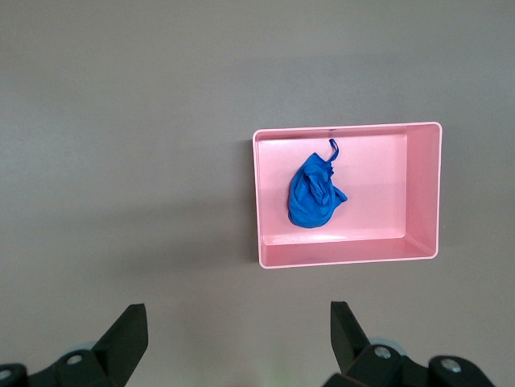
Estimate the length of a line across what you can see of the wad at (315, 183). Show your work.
Physical span ≈ 10.7 cm
Opposite edges: (298, 169), (340, 204)
Span in the image = √((340 - 298)² + (204 - 169)²) = 55 px
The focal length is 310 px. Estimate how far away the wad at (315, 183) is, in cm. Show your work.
Depth = focal length × physical span / span in the image = 310 × 10.7 / 55 = 60.3 cm
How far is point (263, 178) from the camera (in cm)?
61.9
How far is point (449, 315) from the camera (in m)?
0.66
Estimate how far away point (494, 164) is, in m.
0.62
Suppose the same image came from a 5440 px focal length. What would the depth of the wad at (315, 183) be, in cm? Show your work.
Depth = focal length × physical span / span in the image = 5440 × 10.7 / 55 = 1058.3 cm
